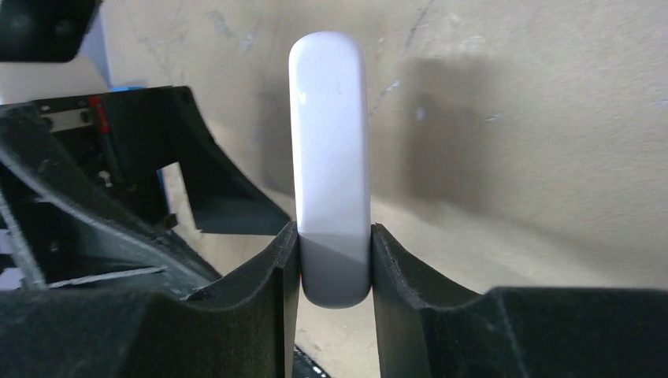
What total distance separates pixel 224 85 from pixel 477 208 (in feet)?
0.751

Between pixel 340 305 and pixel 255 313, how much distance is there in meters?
0.071

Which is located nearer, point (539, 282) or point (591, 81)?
point (591, 81)

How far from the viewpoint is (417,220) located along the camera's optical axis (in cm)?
19.4

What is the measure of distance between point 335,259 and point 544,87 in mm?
109

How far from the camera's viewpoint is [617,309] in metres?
0.033

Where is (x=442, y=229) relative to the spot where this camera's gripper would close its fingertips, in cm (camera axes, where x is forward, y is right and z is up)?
(3.5, 5.6, -0.4)

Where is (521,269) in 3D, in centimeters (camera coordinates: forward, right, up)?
(16.1, 8.6, -3.5)

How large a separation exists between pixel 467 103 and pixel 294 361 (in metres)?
0.275

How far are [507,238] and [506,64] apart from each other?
3.10 inches

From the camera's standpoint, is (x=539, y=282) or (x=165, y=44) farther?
(x=165, y=44)

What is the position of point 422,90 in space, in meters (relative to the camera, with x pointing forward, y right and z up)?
(0.173, 0.041, 0.053)

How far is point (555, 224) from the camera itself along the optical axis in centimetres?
14.6

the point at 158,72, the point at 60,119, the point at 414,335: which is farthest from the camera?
the point at 158,72

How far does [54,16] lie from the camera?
15.9 centimetres

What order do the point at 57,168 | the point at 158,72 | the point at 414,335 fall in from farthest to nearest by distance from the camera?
the point at 158,72 → the point at 57,168 → the point at 414,335

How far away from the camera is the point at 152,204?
0.731 feet

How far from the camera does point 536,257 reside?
0.508 feet

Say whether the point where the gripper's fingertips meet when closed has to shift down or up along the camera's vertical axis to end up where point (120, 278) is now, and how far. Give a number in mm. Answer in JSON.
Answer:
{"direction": "down", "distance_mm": 23}

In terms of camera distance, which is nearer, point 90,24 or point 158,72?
point 90,24

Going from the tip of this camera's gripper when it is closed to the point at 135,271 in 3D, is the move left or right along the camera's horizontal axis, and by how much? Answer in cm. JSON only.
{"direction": "left", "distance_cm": 9.0}

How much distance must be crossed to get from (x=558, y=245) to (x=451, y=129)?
7.0cm

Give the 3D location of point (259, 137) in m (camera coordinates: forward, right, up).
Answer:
(0.274, -0.065, 0.046)

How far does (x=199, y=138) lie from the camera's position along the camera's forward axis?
0.220 meters

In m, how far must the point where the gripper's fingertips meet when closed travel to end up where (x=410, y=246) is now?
0.069

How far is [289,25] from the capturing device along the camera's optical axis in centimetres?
22.3

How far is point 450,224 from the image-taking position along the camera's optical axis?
18.0 cm
